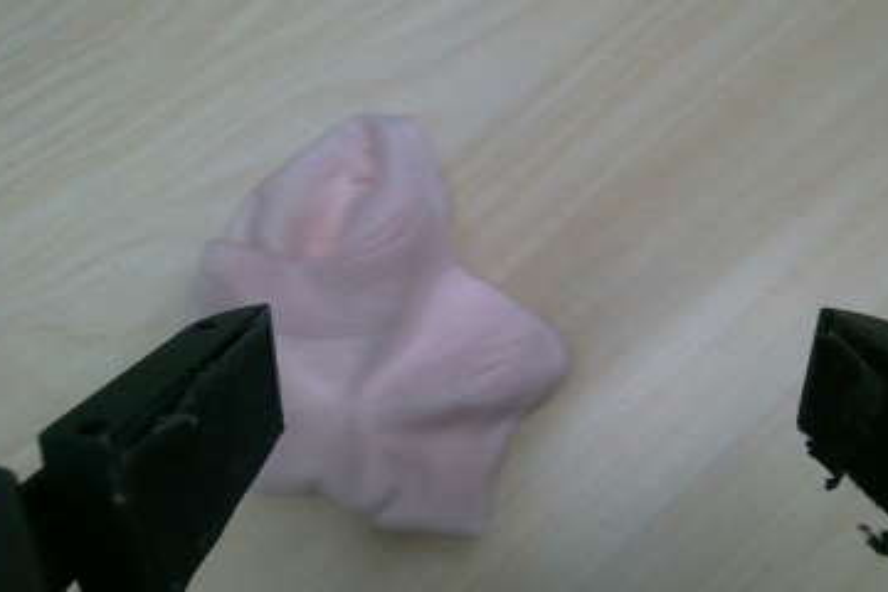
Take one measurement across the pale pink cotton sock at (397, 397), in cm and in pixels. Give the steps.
Real span ≈ 11.3 cm
Opposite edges: (257, 189), (482, 522)
Span in pixels = √((482 - 257)² + (522 - 189)²) = 402 px
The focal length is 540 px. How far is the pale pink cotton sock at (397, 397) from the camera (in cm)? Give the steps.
Distance = focal length × real span / span in pixels = 540 × 11.3 / 402 = 15.2 cm
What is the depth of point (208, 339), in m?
0.076
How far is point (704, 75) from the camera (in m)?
0.172
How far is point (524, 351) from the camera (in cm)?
15.5
